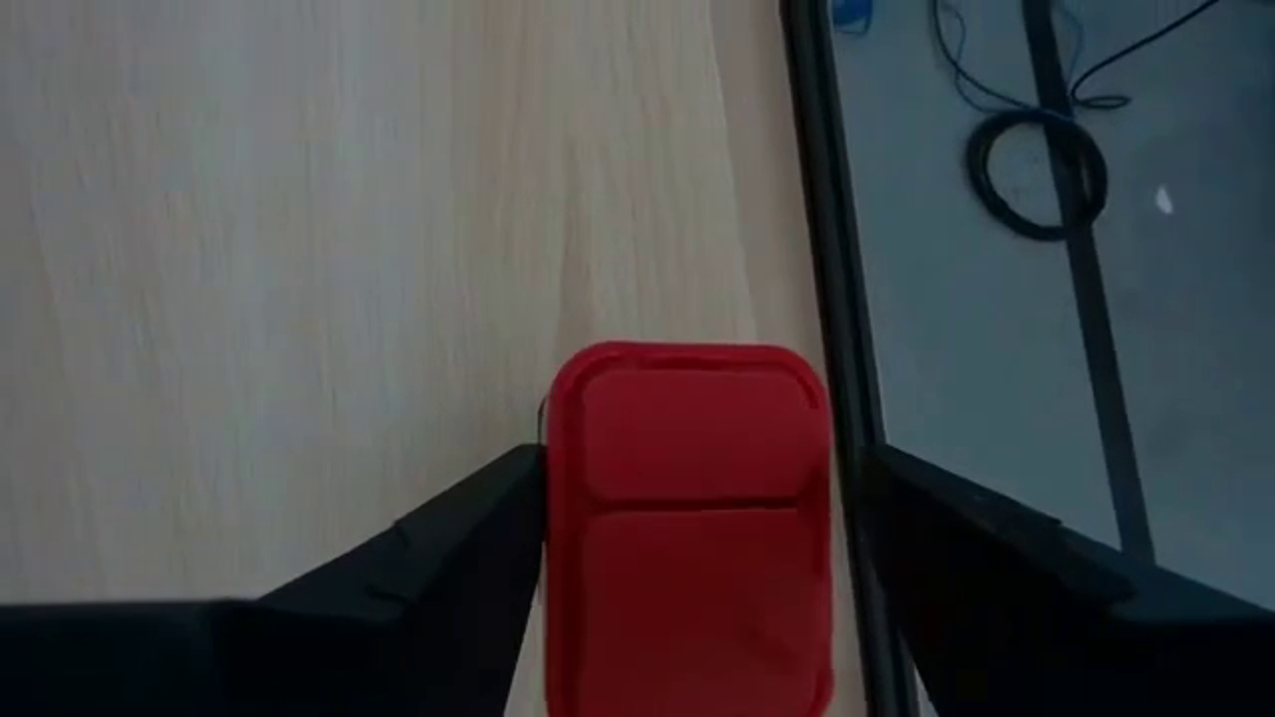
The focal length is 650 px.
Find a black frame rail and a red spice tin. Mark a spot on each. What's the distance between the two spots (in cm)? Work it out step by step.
Black frame rail: pixel (847, 299), depth ~ 33.4 cm
Red spice tin: pixel (686, 520), depth ~ 10.3 cm
Difference across the image ~ 11.4 cm
Depth difference = 33.4 - 10.3 = 23.1 cm
Distance = sqrt(difference across the image**2 + depth difference**2) = sqrt(11.4**2 + 23.1**2) = 25.8 cm
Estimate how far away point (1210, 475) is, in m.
1.33
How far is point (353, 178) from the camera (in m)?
0.18
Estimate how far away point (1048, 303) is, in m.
1.30
